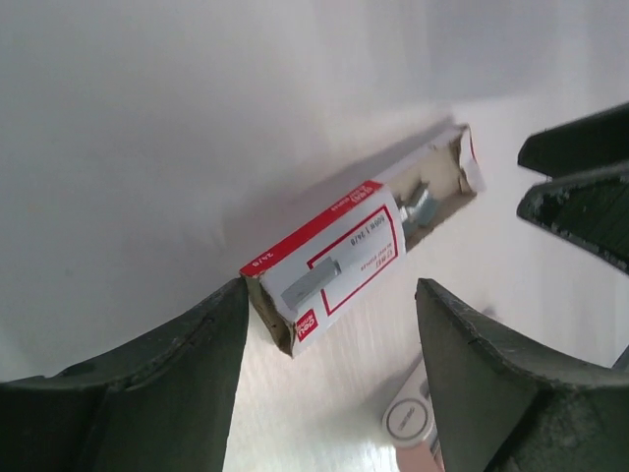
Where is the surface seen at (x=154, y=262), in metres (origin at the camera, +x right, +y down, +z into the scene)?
(-0.050, 0.008, 0.136)

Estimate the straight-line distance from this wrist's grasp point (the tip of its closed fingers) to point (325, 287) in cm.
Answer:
0.8

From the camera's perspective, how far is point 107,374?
0.071m

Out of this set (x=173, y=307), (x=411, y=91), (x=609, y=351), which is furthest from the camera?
(x=609, y=351)

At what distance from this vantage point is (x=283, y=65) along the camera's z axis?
155mm

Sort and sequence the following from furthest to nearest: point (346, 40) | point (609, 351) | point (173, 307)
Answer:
point (609, 351), point (346, 40), point (173, 307)

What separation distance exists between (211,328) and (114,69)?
8.0 cm

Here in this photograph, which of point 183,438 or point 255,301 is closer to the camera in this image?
point 183,438

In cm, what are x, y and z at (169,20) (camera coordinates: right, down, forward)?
(-4.4, -6.6, 13.1)

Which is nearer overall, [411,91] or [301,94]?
[301,94]

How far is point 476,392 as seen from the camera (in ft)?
0.276

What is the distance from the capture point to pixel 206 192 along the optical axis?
14.3 cm

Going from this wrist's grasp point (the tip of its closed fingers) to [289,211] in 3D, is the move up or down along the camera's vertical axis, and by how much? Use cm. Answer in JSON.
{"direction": "up", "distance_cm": 2.8}

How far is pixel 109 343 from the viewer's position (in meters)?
0.131

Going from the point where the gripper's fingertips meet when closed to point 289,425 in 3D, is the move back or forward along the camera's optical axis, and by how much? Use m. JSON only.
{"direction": "forward", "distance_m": 0.024}

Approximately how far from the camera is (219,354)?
0.110 m

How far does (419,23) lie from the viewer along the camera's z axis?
0.194 m

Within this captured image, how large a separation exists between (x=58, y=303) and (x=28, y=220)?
0.94 inches

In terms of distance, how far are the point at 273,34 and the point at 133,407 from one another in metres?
0.131

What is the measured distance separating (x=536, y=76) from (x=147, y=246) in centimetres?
25.0

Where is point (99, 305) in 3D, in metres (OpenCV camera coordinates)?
(-0.063, 0.020, 0.128)

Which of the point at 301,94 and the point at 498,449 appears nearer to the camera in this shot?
the point at 498,449

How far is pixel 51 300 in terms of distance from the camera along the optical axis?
0.121 m

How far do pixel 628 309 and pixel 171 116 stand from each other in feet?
1.536

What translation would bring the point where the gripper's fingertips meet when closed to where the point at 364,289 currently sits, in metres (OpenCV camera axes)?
(0.014, 0.003, 0.023)

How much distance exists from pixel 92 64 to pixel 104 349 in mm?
82

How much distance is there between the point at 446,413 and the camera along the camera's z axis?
0.105 m
